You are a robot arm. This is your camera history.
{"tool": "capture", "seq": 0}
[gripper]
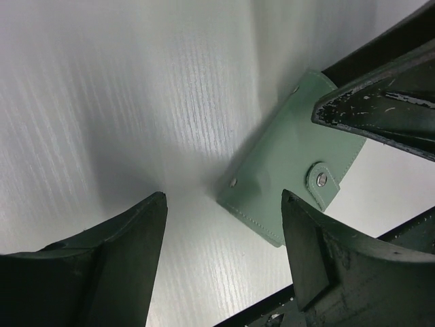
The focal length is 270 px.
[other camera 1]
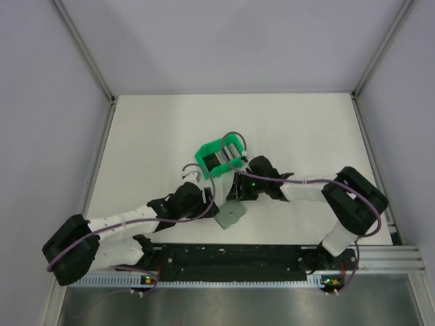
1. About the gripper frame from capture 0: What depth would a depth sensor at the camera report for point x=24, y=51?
Approx. 10.8cm.
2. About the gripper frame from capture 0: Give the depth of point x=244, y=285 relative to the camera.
Approx. 19.9cm.
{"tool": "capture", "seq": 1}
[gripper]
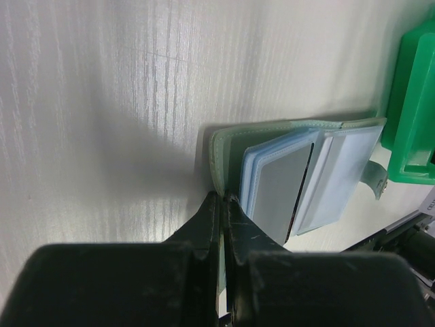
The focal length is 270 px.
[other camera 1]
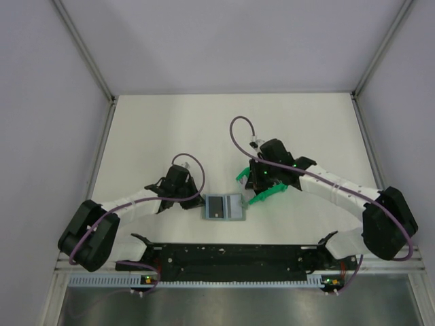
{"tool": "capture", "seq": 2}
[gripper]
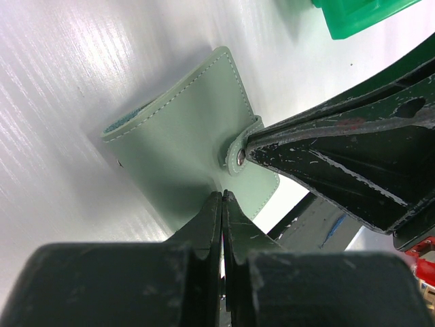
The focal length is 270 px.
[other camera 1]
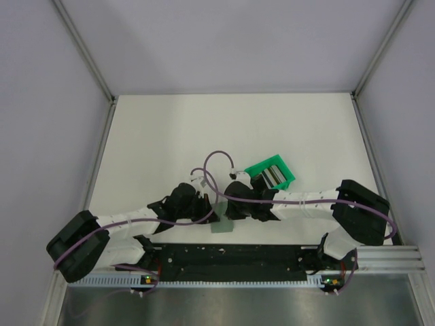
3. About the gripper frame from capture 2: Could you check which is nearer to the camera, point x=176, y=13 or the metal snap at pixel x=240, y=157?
Point x=176, y=13.
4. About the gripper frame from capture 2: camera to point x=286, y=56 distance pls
Approx. 18.5cm.
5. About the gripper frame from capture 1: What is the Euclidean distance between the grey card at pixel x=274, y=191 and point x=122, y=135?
Approx. 8.9cm.
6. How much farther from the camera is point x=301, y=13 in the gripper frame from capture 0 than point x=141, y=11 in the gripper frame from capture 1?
7.4cm.
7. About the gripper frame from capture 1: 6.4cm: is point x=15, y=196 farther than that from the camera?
Yep.
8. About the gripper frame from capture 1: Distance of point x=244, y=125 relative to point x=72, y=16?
Approx. 8.6cm.
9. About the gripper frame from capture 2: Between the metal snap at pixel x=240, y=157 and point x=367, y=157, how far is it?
Approx. 6.3cm.
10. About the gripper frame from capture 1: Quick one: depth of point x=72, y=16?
Approx. 8.1cm.
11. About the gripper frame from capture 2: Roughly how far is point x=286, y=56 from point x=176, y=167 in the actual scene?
Approx. 11.7cm.
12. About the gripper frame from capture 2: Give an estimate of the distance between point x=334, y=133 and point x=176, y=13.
Approx. 9.2cm.
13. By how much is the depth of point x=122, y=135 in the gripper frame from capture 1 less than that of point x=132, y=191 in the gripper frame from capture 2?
2.6cm.
